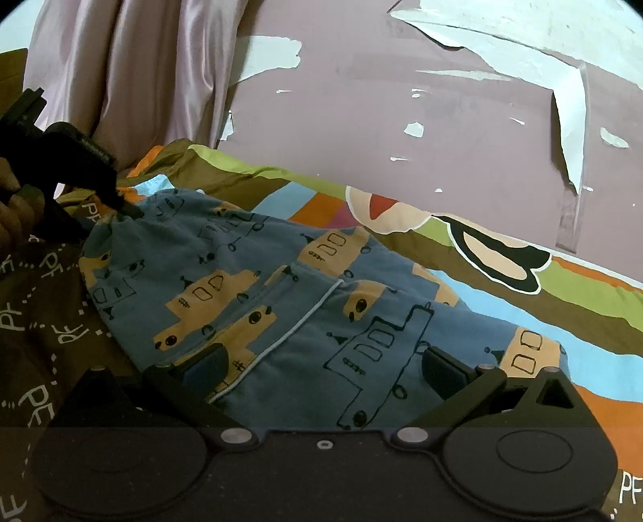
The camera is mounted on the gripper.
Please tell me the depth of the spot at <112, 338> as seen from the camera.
Maybe 15.7 cm.

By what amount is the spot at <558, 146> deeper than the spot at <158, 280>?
Close to 10.6 cm.

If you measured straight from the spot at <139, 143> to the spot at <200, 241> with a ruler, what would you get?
Best guess: 42.0 cm.

